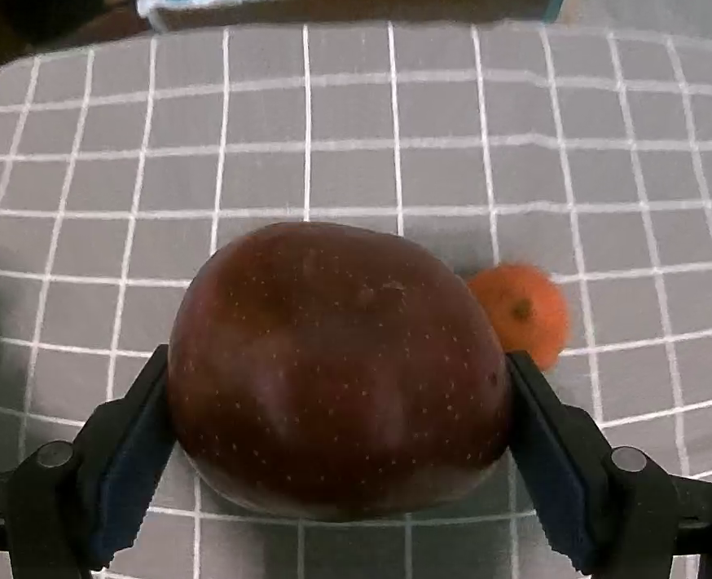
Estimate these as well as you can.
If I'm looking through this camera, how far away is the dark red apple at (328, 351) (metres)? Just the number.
0.08
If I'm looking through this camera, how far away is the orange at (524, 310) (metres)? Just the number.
0.16
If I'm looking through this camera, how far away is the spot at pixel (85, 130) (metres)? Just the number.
0.22
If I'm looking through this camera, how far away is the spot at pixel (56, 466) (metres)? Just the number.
0.07
